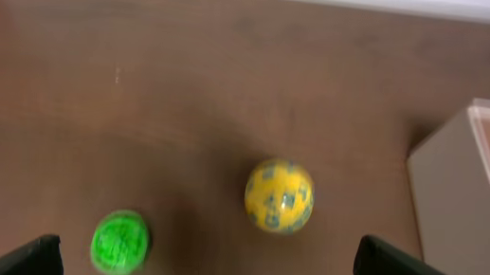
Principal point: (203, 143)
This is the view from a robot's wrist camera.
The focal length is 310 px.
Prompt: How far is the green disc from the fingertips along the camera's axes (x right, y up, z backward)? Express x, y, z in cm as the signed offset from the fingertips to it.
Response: (-7.6, -5.5, -18.9)

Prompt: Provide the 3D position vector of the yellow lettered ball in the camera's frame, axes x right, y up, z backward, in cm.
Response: (6.6, -4.8, -27.2)

